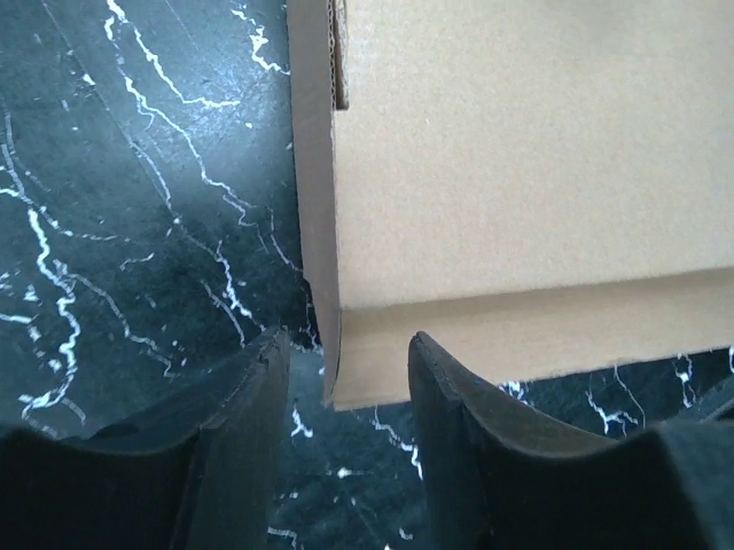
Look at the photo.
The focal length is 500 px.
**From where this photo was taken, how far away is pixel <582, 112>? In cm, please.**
16.9

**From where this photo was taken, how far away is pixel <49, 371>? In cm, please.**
19.1

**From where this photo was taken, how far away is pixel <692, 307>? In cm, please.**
25.4

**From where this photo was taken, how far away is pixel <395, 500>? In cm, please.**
25.1

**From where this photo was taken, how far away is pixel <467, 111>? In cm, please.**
15.6

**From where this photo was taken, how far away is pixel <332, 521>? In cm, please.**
24.2

